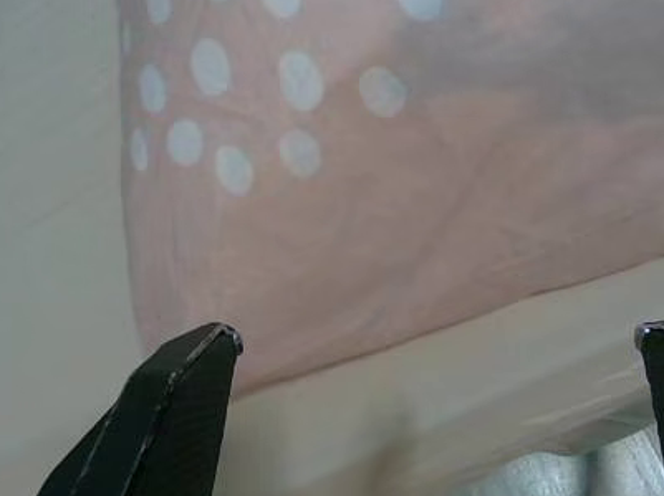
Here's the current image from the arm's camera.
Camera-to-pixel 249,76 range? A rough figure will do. 0.20 m, roughly.
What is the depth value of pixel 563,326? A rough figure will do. 0.26 m or so.
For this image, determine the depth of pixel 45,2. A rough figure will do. Maybe 0.38 m.
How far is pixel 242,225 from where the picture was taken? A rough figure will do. I'd estimate 0.21 m.
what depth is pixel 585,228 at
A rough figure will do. Roughly 0.23 m.
